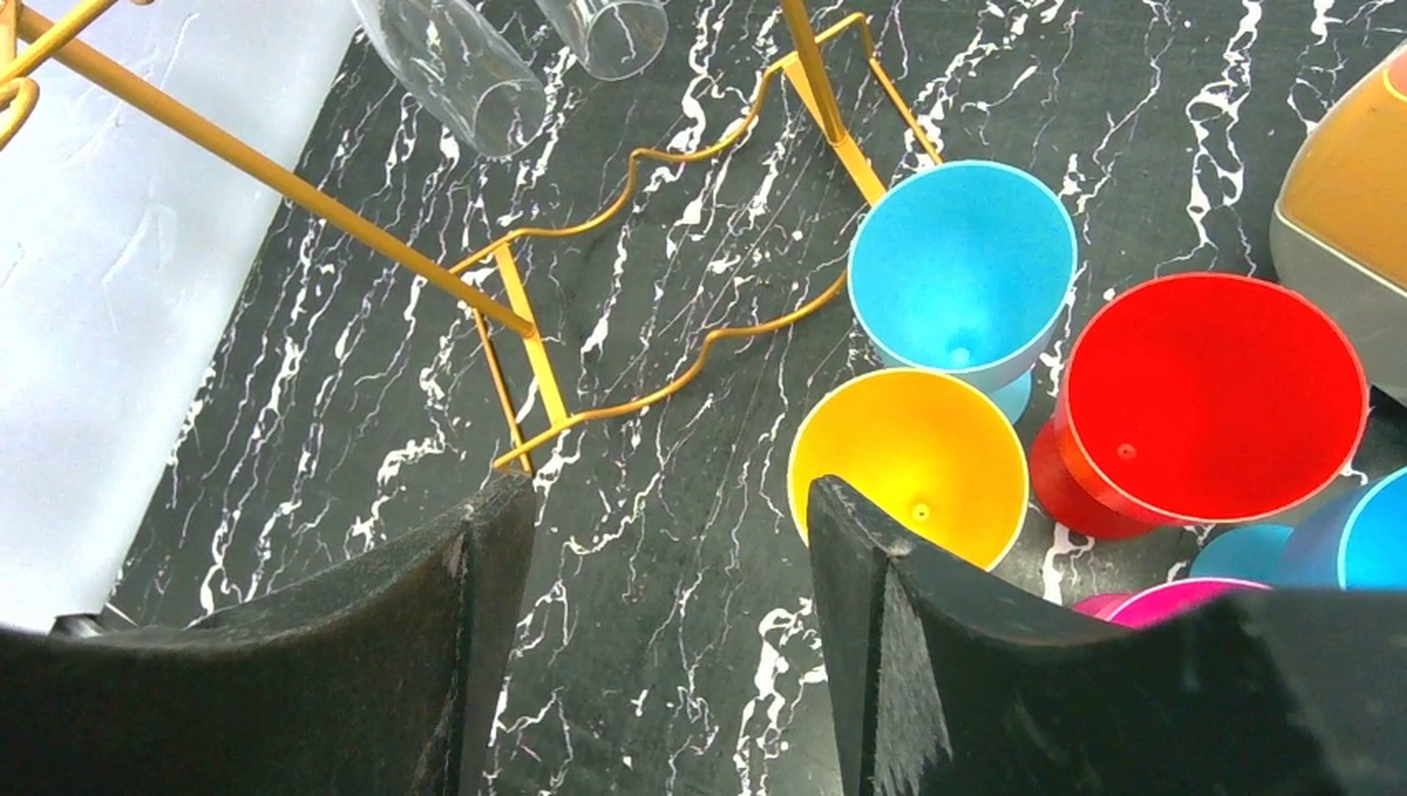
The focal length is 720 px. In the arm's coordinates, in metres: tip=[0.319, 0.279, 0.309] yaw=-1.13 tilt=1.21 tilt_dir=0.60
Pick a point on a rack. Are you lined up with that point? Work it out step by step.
Rack: at (50, 37)
Where the gripper would land, going straight down: (877, 579)
Error right in the picture ≈ -0.166 m
Error up in the picture ≈ 0.131 m
Picture right, in the arm's axes = (cos(yaw), sin(yaw)) = (cos(-1.13), sin(-1.13)) = (0.427, -0.904)
Picture up, in the arm's axes = (-sin(yaw), cos(yaw)) = (0.904, 0.427)
Move = error right * picture right + error up * picture up = -0.166 * (0.427, -0.904) + 0.131 * (0.904, 0.427) = (0.048, 0.206) m
Goal = tip + move = (0.319, 0.279) + (0.048, 0.206) = (0.367, 0.485) m
Distance to move = sqrt(0.048^2 + 0.206^2) = 0.212 m
Lined up (within 0.02 m)? 0.212 >= 0.02, so no
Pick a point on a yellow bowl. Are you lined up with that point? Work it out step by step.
Yellow bowl: at (906, 431)
Where the gripper would land, going straight down: (877, 579)
Error right in the picture ≈ 0.034 m
Error up in the picture ≈ 0.051 m
Picture right, in the arm's axes = (cos(yaw), sin(yaw)) = (cos(-1.13), sin(-1.13)) = (0.427, -0.904)
Picture up, in the arm's axes = (-sin(yaw), cos(yaw)) = (0.904, 0.427)
Move = error right * picture right + error up * picture up = 0.034 * (0.427, -0.904) + 0.051 * (0.904, 0.427) = (0.061, -0.009) m
Goal = tip + move = (0.319, 0.279) + (0.061, -0.009) = (0.380, 0.270) m
Distance to move = sqrt(0.061^2 + (-0.009)^2) = 0.062 m
Lined up (within 0.02 m)? 0.062 >= 0.02, so no
